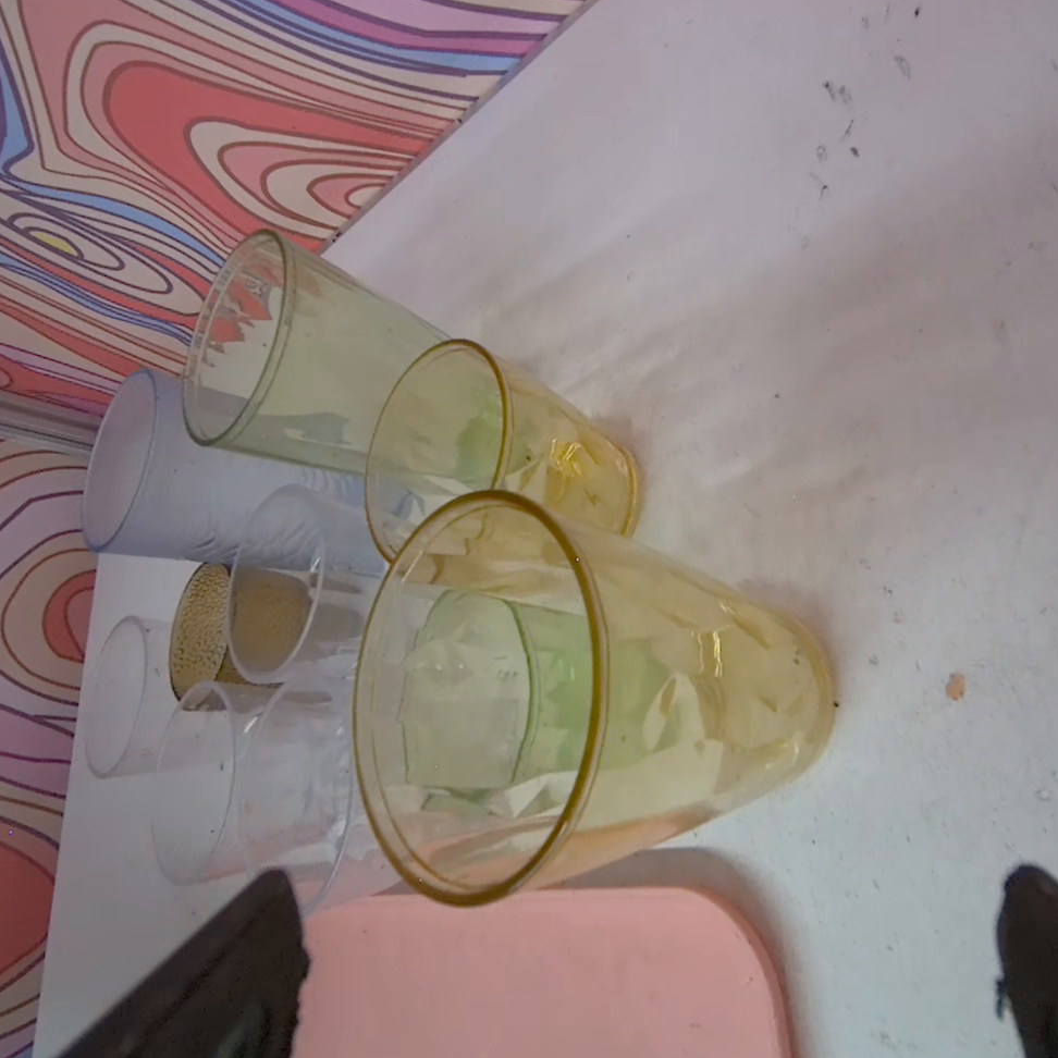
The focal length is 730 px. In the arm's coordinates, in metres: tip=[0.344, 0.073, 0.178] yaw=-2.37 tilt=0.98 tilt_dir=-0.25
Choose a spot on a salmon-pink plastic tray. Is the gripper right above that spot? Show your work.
Salmon-pink plastic tray: pixel (560, 1018)
Spot straight below the gripper: (970, 818)
Offset right in the picture ~ -0.166 m
Offset up in the picture ~ -0.074 m
Picture right, in the arm's axes = (cos(yaw), sin(yaw)) = (cos(-2.37), sin(-2.37)) = (-0.717, -0.697)
Picture up, in the arm's axes = (-sin(yaw), cos(yaw)) = (0.697, -0.717)
Move = offset right * picture right + offset up * picture up = -0.166 * (-0.717, -0.697) + (-0.074) * (0.697, -0.717) = (0.067, 0.169) m
Target = tip + move = (0.344, 0.073) + (0.067, 0.169) = (0.411, 0.242) m
Length of the move = sqrt(0.067**2 + 0.169**2) = 0.182 m
Lined up (within 0.02 m)? 0.182 >= 0.02, so no
